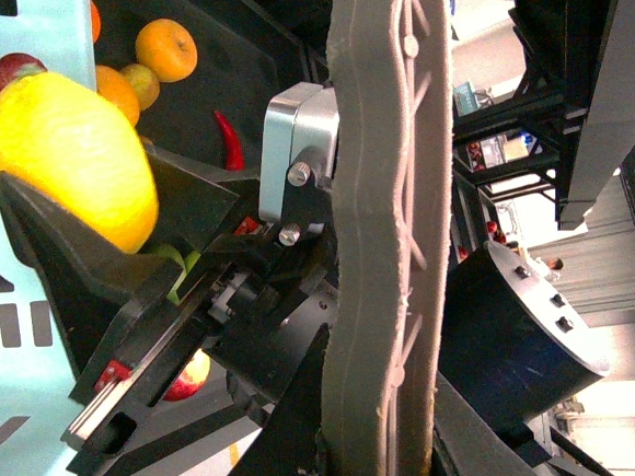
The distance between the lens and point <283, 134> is 13.0 cm.
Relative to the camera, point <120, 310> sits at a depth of 12.0 cm.
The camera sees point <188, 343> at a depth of 14.2 cm.
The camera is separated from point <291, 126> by 12.7 cm.
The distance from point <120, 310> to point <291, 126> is 7.1 cm.
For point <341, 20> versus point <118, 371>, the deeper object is point <118, 371>.
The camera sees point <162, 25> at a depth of 59.9 cm.
